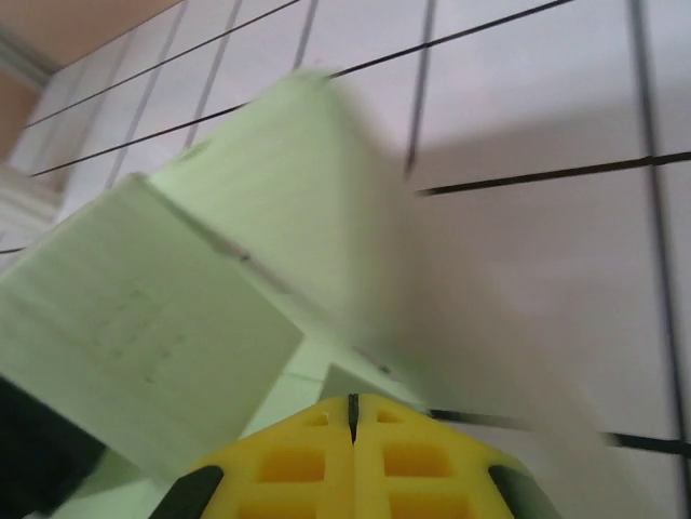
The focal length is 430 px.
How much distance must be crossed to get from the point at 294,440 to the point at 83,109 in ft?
1.86

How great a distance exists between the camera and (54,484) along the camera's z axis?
172 mm

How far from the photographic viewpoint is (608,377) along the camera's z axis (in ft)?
0.46

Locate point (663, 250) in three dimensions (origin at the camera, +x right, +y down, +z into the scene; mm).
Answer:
(110, -5, 145)

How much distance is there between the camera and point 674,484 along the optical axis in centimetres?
12.2

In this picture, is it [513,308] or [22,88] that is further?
[22,88]

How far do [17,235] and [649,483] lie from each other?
556 mm

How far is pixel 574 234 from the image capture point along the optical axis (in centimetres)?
16.3

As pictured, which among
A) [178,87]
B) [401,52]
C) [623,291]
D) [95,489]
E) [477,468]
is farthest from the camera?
[178,87]

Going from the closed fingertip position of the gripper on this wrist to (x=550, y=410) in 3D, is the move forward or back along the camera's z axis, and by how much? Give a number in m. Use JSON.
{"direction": "forward", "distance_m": 0.051}

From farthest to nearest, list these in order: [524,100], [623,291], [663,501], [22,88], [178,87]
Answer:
[22,88] > [178,87] > [524,100] > [623,291] > [663,501]

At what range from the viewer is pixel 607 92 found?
178mm

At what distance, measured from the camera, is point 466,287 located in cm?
17.7

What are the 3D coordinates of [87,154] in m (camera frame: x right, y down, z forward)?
(-0.269, -0.115, 0.442)

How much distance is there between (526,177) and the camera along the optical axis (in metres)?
0.18

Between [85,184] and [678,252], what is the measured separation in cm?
46.2

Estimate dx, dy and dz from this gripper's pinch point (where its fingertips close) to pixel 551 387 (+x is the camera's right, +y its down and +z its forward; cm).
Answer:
(6.9, 0.8, 5.4)

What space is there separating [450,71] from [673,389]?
177 millimetres

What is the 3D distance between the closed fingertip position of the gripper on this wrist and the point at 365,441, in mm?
24

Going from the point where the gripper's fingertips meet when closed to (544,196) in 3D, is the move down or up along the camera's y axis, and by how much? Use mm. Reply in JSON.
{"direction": "up", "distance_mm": 62}

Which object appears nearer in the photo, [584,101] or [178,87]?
[584,101]

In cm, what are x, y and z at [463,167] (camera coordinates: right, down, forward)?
(5.6, -4.5, 20.0)

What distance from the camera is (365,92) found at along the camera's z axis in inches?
10.08

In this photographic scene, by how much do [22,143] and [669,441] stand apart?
734 mm

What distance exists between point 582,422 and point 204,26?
45.2 centimetres

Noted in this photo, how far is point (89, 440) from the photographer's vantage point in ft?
0.57
